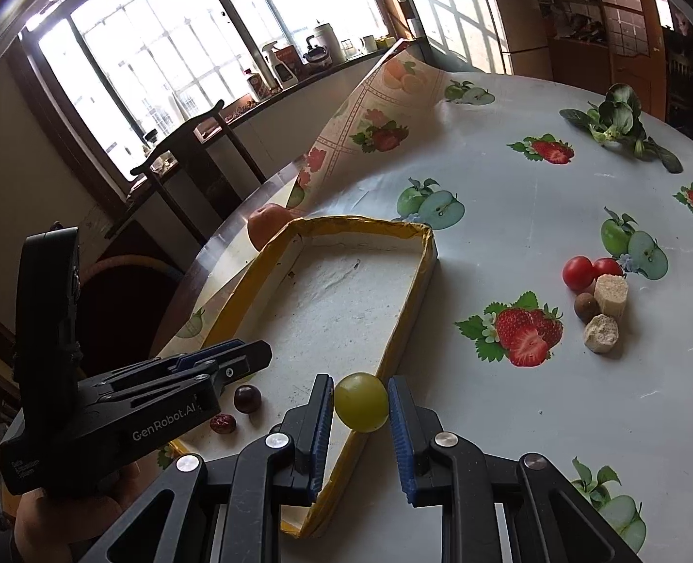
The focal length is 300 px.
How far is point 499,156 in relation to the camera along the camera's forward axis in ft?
1.083

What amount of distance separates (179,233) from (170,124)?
49.9 centimetres

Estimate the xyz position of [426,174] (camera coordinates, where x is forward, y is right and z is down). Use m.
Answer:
(0.372, 0.105, -0.144)

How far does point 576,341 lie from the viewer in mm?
188

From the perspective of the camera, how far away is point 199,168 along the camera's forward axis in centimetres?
103.9

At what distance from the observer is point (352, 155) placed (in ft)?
1.497

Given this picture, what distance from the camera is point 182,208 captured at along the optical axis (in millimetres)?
1082

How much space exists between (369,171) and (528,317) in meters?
0.314

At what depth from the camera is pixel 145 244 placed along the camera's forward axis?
1.072 metres

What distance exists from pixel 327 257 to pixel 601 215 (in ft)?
1.087

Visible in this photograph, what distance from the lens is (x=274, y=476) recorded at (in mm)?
66

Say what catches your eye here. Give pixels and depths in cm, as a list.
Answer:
- yellow grape (361, 401): 11.2 cm
- windowsill (313, 78): 115.6 cm

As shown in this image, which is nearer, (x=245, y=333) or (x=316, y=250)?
(x=245, y=333)

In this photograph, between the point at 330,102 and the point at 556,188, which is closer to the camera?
the point at 556,188

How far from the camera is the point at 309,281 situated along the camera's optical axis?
348mm

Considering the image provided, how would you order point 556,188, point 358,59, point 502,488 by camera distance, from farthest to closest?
point 358,59, point 556,188, point 502,488

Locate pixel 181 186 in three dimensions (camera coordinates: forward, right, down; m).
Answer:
(1.044, -0.675, -0.399)

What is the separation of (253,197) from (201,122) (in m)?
0.719
